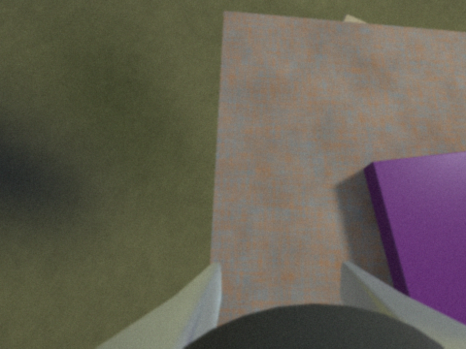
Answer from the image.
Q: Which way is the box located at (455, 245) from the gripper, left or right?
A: right
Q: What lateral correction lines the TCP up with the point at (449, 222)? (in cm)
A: 15.9 centimeters right
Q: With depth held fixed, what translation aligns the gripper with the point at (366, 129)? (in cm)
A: 10.2 centimeters right, then 6.3 centimeters up
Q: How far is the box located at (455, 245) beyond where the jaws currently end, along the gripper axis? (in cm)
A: roughly 11.6 centimeters
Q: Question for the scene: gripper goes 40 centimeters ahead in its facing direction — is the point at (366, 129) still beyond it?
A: no
